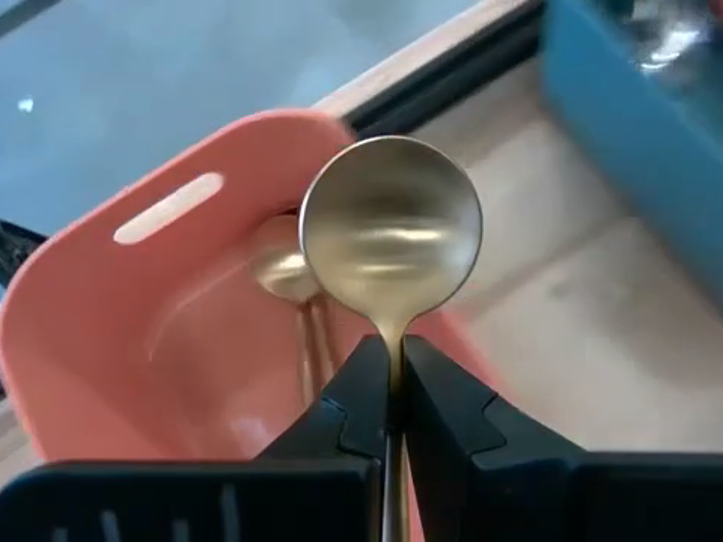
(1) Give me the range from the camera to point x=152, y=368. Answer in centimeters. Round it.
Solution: I'd estimate 22 centimeters.
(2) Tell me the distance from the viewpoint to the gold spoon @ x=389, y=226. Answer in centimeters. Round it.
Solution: Close to 10 centimeters.
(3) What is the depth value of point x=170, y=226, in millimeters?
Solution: It's 195 millimeters away.
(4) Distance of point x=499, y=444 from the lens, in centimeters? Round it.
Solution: Close to 6 centimeters.
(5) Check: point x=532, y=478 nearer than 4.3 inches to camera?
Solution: yes
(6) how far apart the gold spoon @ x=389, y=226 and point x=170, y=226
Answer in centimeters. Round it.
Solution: Estimated: 12 centimeters.
